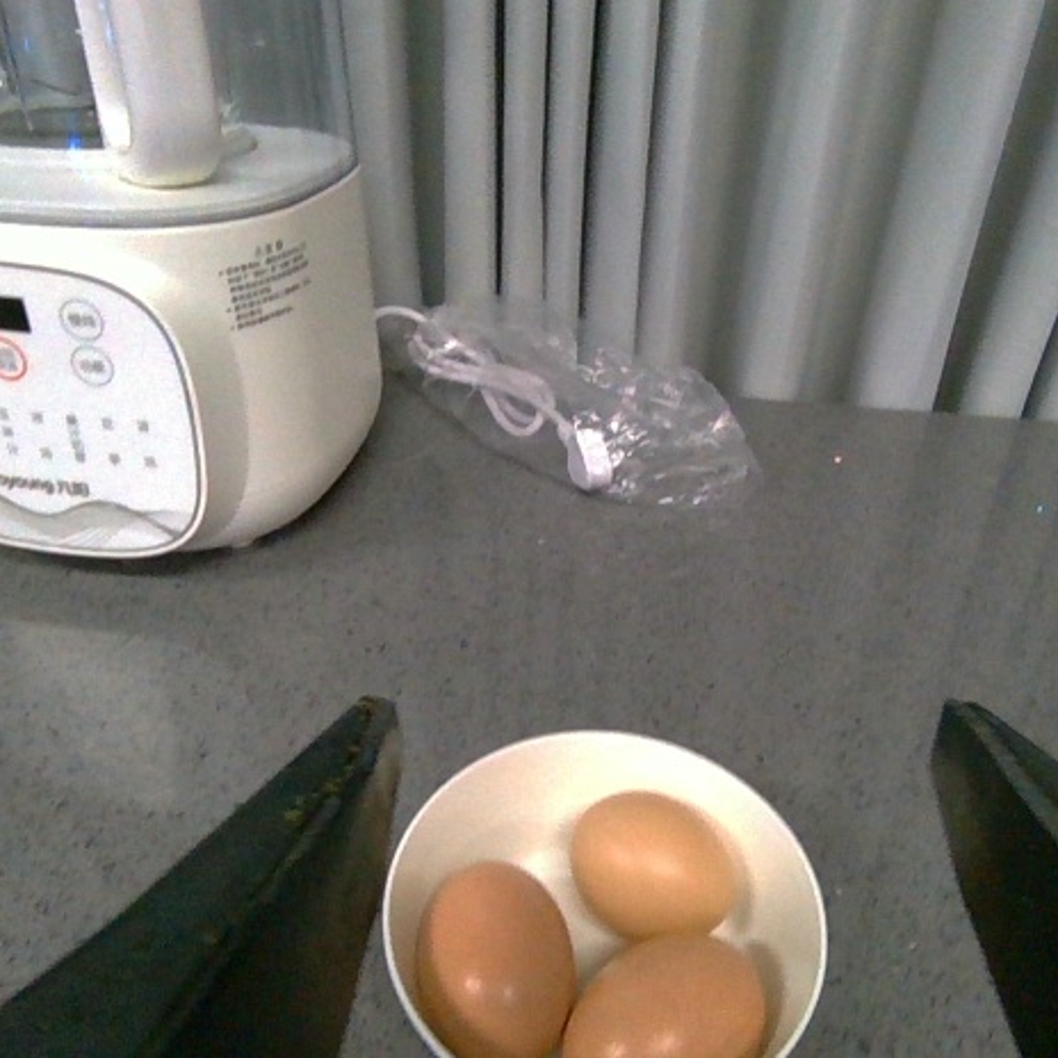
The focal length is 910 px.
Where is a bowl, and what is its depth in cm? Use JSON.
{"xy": [514, 806], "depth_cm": 28.7}
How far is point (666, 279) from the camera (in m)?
0.602
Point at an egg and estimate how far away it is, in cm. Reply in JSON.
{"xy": [493, 949], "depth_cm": 23.5}
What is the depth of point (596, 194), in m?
0.578
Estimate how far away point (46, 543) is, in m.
0.407
